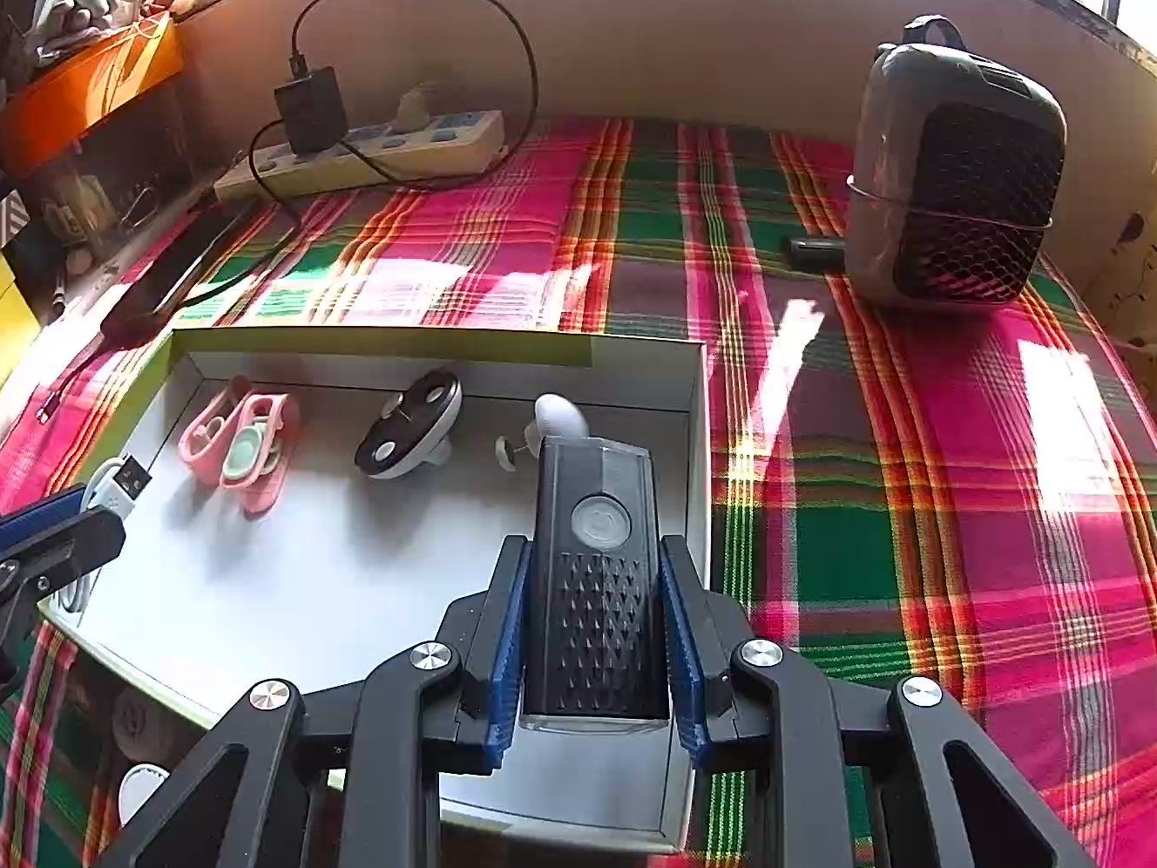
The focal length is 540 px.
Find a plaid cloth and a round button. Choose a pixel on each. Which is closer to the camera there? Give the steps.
Plaid cloth: at (957, 500), depth ≈ 16.6 cm
Round button: at (598, 519), depth ≈ 11.0 cm
Comparison: 11.0 < 16.6
Closer to the camera: round button
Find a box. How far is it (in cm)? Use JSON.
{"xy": [211, 602], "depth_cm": 15.0}
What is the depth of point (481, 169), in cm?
34.2
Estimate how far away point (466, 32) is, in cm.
36.2
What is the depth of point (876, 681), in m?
0.128
